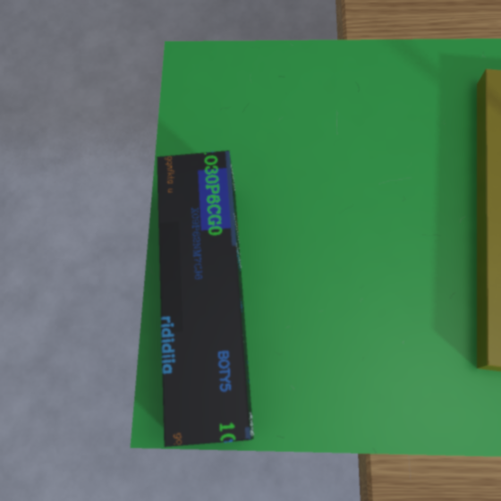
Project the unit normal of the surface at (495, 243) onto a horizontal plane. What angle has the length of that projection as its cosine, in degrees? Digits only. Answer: 90
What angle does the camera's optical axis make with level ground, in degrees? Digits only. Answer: 72
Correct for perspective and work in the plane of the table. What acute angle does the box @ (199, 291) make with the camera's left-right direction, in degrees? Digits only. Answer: 86
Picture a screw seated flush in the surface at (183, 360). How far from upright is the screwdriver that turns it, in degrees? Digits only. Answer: 0
